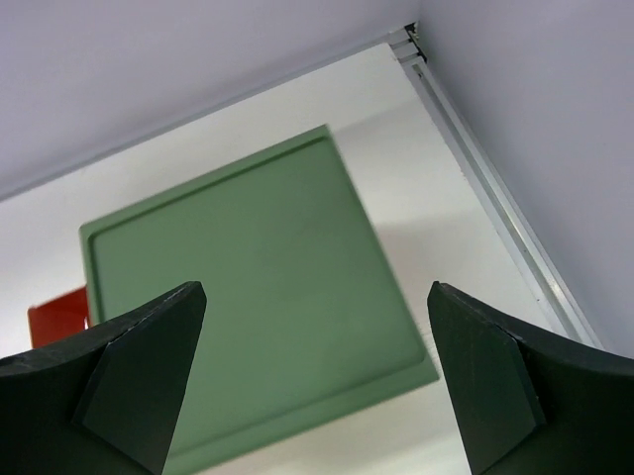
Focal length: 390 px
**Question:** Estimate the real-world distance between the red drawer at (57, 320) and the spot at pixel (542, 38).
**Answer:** About 53.2 cm

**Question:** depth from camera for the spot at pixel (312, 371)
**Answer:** About 22.6 cm

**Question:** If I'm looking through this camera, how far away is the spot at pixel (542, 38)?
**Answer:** About 34.7 cm

